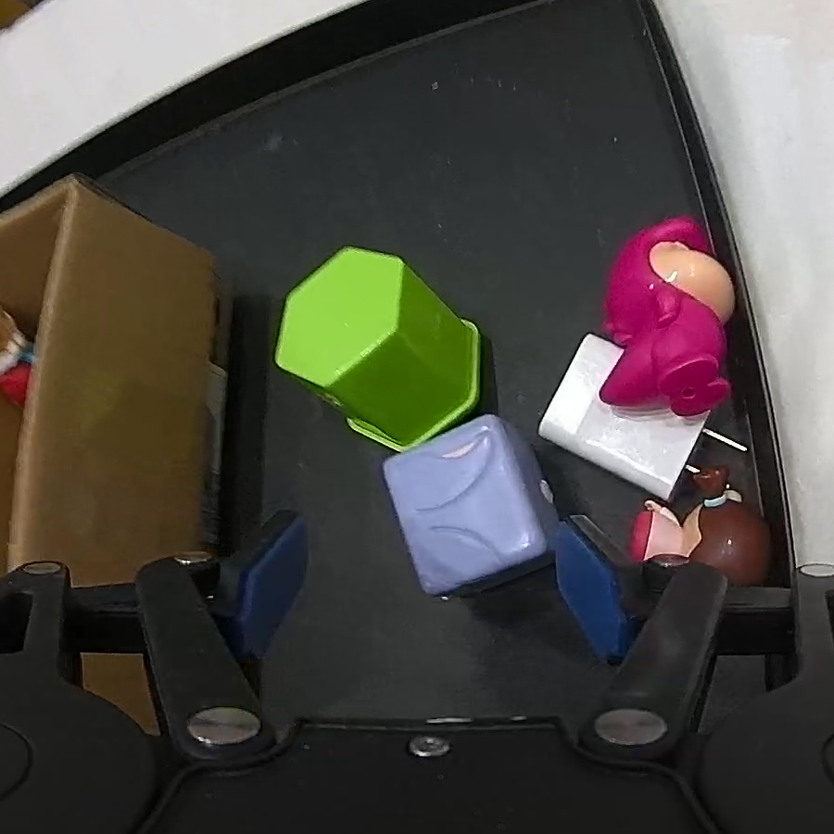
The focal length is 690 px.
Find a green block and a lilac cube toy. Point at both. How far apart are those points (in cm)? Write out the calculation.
Green block: pixel (370, 337), depth ≈ 20.5 cm
Lilac cube toy: pixel (473, 500), depth ≈ 19.2 cm
Offset across the image ≈ 5.5 cm
Depth offset = 20.5 − 19.2 = 1.3 cm
Straight-line distance = √(offset across the image² + depth offset²) = √(5.5² + 1.3²) = 5.7 cm
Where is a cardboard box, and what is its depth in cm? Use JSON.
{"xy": [92, 475], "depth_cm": 20.6}
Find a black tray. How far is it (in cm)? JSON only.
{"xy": [493, 120], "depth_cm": 27.9}
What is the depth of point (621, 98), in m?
0.26
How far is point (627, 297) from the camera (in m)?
0.20
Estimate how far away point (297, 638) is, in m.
0.25
